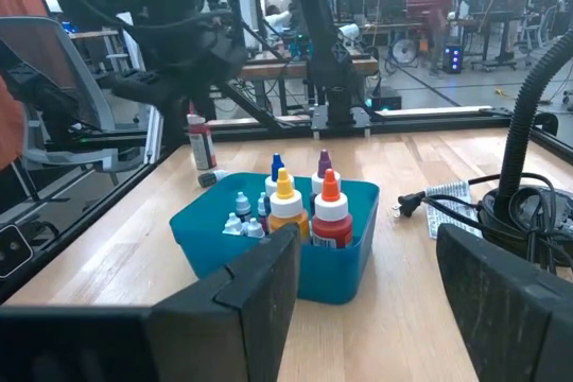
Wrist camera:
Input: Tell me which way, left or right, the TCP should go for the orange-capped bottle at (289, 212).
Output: Going by the photo, left.
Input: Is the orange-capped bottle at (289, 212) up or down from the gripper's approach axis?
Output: Go down.
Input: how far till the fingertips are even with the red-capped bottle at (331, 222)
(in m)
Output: Roughly 0.150m ahead of the tips.
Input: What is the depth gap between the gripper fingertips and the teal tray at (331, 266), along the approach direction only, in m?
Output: Something like 0.143m.
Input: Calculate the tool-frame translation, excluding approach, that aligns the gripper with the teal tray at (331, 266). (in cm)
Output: The gripper should go 1.6cm to the left and 9.8cm down.
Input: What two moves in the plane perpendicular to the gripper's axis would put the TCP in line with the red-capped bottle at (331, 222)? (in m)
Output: It's 0.016m to the left and 0.062m down.
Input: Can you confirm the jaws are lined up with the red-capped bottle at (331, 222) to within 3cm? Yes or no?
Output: no
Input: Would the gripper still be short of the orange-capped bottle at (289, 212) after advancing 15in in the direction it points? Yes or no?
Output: no
